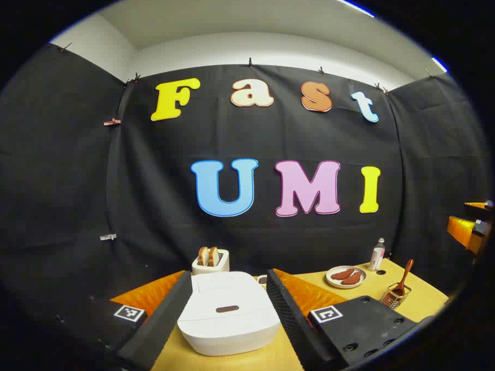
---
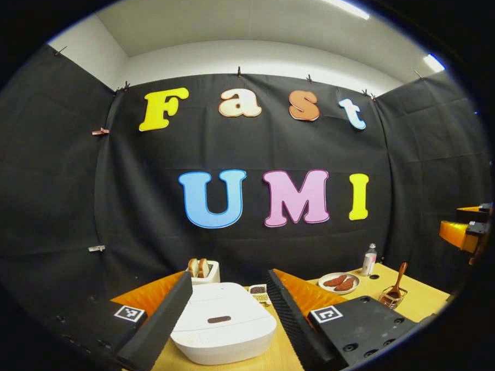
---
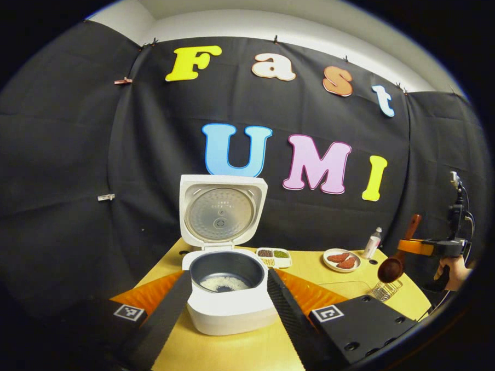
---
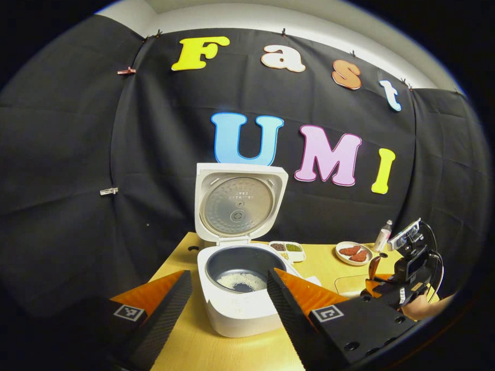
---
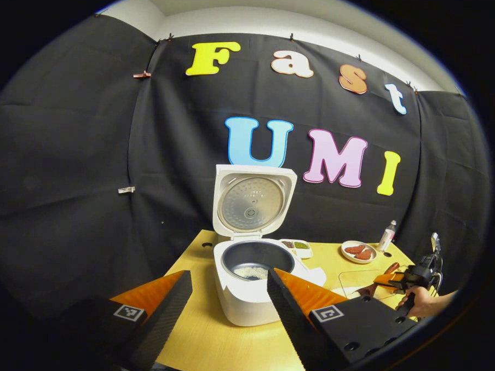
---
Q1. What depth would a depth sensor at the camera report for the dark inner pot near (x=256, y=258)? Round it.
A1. 54 centimeters

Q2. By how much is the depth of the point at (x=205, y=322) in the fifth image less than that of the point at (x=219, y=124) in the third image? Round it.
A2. 46 centimeters

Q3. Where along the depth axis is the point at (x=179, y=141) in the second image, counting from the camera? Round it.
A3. 81 centimeters

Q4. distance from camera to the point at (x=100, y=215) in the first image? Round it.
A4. 66 centimeters

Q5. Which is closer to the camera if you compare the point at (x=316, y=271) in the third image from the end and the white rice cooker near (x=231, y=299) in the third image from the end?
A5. The white rice cooker near (x=231, y=299) in the third image from the end

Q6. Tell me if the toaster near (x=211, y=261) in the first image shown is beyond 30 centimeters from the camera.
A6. Yes

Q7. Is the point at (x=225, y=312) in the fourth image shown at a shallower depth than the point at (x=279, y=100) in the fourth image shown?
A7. Yes

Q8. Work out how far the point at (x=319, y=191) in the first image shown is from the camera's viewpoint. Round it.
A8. 84 centimeters

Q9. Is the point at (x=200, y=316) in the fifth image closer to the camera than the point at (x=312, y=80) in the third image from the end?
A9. Yes

